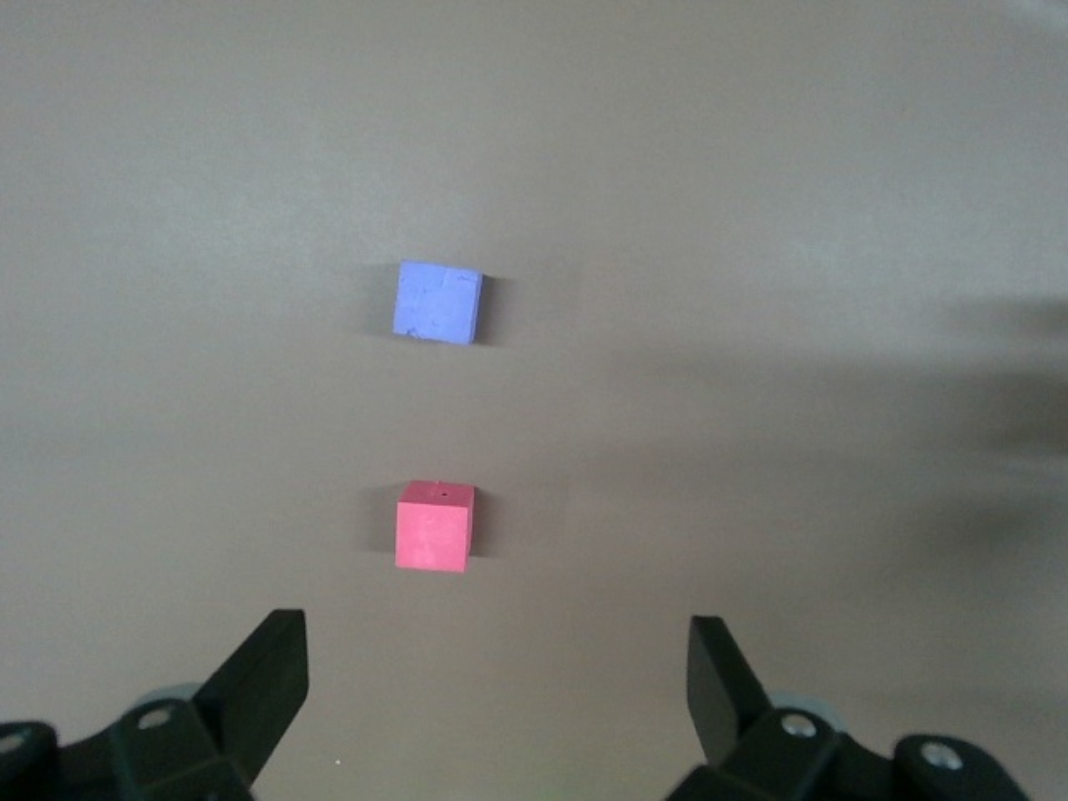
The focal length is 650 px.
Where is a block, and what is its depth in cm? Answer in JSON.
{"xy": [436, 309], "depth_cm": 51.4}
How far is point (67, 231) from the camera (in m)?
0.552
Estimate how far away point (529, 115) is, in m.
0.543
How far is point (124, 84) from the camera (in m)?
0.532
